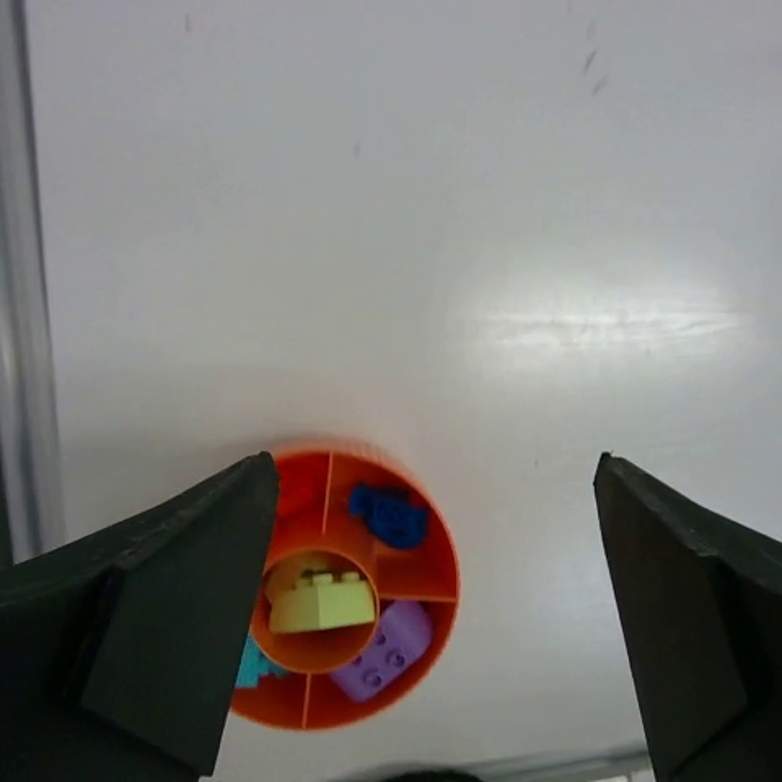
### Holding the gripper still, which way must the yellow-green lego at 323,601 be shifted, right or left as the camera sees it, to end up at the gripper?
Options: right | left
right

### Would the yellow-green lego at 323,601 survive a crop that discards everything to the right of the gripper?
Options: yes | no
yes

